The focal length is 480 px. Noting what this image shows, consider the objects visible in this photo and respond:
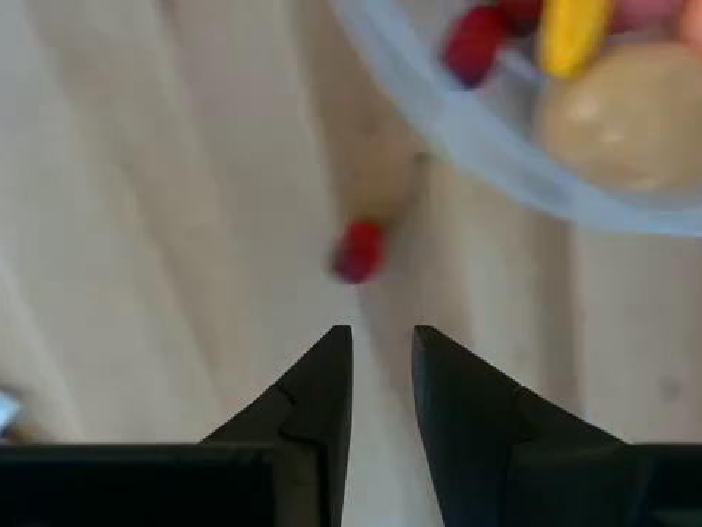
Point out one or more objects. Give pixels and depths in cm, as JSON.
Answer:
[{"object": "small red fruit", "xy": [356, 251], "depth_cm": 17.5}]

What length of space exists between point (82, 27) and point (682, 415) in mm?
290

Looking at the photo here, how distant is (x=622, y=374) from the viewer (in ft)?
0.68

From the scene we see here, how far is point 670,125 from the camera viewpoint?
0.13 m

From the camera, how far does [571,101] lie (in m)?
0.14

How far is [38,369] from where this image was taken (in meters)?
0.20

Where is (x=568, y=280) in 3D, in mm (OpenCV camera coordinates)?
(88, 7, 192)

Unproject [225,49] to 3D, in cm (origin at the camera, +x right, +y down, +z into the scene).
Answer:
(-4.3, -7.4, 16.2)

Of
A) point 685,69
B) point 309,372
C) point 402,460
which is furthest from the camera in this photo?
point 402,460

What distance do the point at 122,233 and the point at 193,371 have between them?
0.214 ft

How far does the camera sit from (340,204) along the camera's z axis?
0.18 meters

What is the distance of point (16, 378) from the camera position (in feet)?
0.67

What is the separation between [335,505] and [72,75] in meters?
0.17

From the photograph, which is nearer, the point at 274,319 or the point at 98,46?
the point at 98,46

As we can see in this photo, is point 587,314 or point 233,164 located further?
point 587,314

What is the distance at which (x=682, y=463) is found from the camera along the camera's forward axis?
35 millimetres

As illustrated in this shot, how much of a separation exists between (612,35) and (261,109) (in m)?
0.11

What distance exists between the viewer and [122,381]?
205mm
